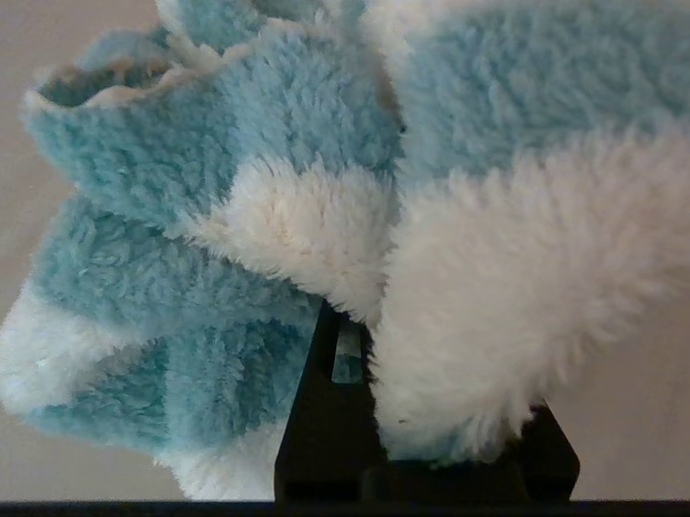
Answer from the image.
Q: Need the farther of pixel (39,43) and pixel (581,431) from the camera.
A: pixel (39,43)
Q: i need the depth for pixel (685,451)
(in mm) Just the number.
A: 161
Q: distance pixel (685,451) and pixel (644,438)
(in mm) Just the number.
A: 15
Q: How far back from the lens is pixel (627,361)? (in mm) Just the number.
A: 172
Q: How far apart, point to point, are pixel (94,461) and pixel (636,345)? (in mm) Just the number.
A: 202
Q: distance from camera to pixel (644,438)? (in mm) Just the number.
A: 163
